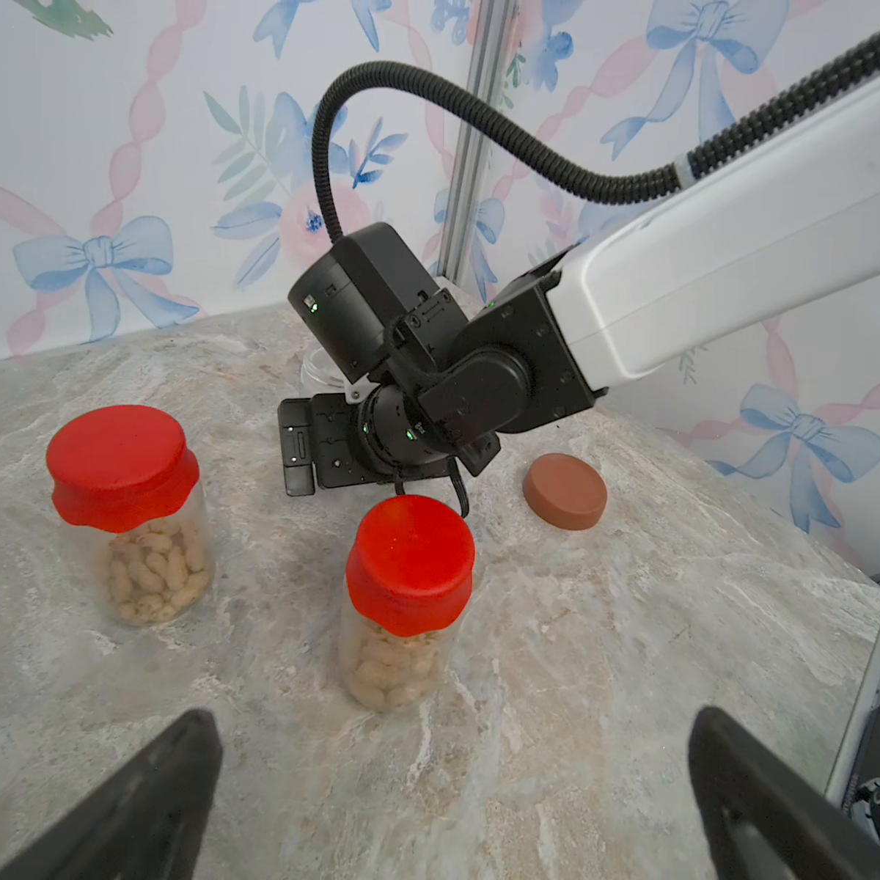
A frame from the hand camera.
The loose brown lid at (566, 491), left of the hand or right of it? Right
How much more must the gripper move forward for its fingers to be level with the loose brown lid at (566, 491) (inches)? 13.6 in
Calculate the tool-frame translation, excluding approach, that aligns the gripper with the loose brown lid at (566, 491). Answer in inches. 4.2 in right / 6.4 in down
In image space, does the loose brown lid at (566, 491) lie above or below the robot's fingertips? Above
